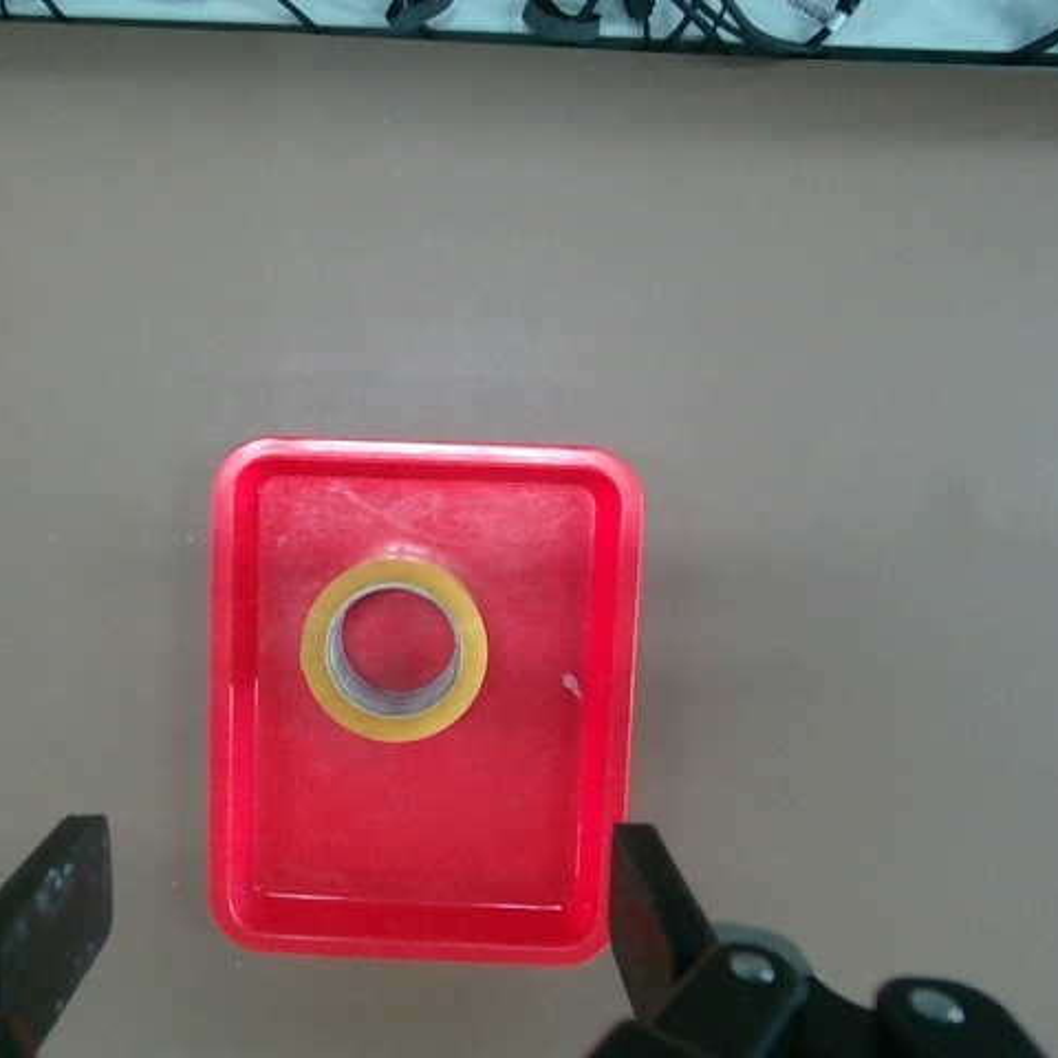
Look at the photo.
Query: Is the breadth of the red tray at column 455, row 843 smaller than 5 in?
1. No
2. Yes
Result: 1. No
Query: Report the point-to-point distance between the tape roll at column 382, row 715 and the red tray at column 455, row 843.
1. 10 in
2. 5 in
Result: 2. 5 in
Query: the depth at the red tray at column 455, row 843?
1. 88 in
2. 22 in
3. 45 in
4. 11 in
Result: 2. 22 in
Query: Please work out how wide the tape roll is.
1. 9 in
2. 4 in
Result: 2. 4 in
